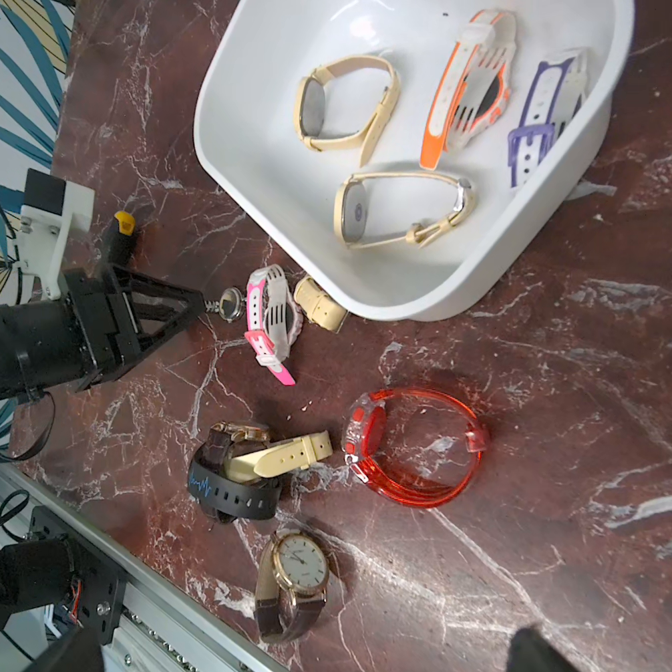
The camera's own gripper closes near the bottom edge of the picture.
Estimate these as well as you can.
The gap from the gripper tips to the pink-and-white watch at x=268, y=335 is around 9.1 inches.
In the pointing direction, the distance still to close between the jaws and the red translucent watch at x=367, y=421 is 6.3 inches.
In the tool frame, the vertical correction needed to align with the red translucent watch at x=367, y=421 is 1.6 inches down.
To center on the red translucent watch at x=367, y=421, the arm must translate right.
